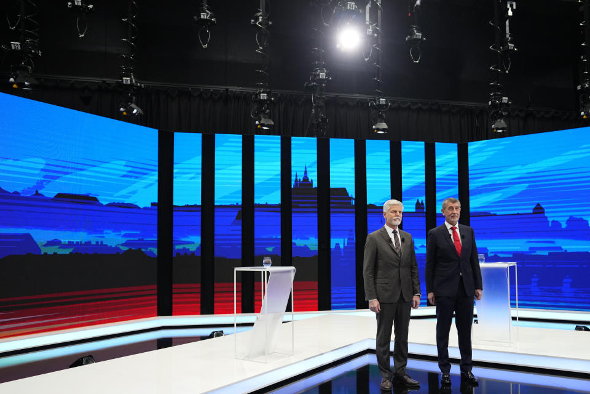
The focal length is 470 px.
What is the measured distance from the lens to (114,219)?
675 centimetres

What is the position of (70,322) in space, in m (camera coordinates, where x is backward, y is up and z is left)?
(-6.15, -1.64, 2.95)

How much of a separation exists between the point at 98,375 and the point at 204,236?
13.1 ft

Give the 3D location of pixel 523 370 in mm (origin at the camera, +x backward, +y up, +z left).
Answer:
(-4207, -1556, -2059)

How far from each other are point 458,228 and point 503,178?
14.8 feet

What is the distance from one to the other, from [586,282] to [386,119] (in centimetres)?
409

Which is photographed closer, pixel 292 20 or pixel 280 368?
pixel 280 368

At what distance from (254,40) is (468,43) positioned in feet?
12.7

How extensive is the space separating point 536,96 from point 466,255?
20.6 ft

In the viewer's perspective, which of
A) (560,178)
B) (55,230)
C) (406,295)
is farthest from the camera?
(560,178)

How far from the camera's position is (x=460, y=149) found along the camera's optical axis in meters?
8.45

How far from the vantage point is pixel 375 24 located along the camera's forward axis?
5.36 meters

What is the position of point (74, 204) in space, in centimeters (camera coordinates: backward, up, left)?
(-628, -10, 296)

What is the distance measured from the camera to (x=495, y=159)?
7.87m

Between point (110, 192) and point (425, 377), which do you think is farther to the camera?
point (110, 192)

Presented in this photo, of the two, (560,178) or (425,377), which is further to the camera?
(560,178)

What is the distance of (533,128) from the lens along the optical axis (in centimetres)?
870

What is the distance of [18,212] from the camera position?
571 centimetres

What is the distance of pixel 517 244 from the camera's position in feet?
25.1

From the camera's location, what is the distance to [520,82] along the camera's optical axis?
8.72 metres

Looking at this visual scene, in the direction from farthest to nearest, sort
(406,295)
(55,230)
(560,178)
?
(560,178) → (55,230) → (406,295)

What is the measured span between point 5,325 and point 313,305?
4251mm

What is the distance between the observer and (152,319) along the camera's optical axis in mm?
6918
